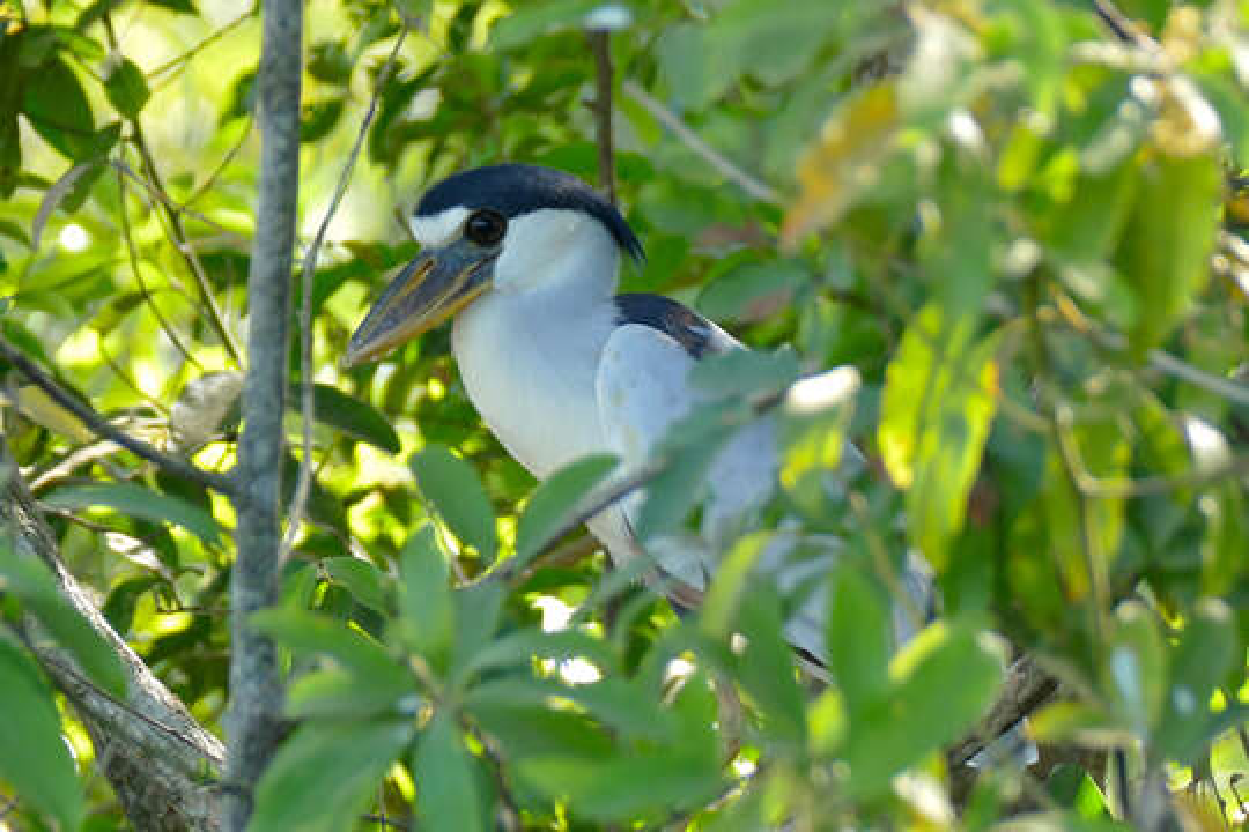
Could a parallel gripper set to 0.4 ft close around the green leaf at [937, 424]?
yep
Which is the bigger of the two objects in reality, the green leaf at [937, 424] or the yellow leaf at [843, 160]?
The bigger one is the green leaf.
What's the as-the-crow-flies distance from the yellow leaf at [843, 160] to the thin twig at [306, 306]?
My estimate is 1.5 ft.
